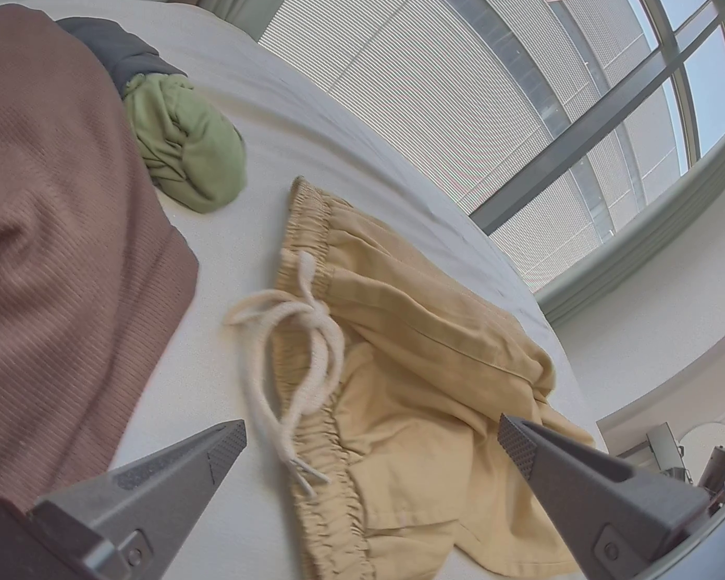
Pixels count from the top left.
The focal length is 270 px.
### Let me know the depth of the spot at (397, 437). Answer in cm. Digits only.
14.7

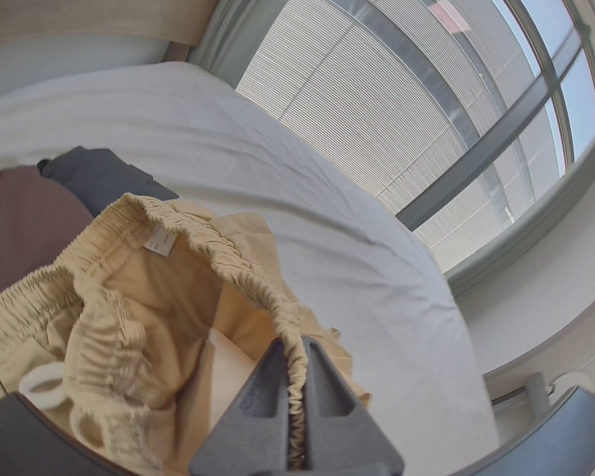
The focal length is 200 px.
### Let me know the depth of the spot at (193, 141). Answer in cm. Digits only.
34.7

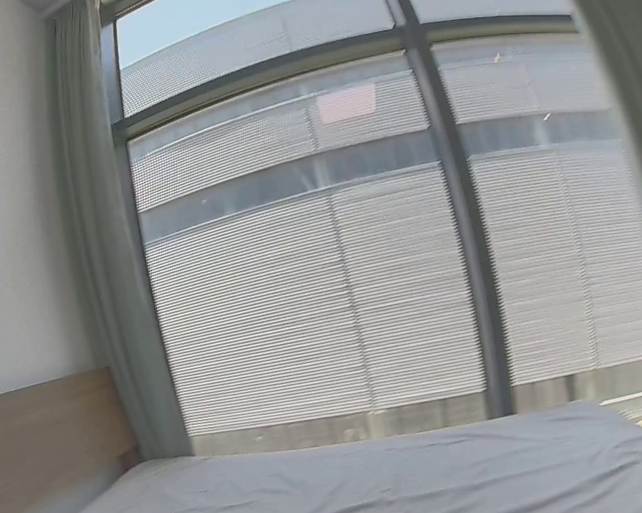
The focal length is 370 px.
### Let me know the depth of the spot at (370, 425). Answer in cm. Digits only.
145.1

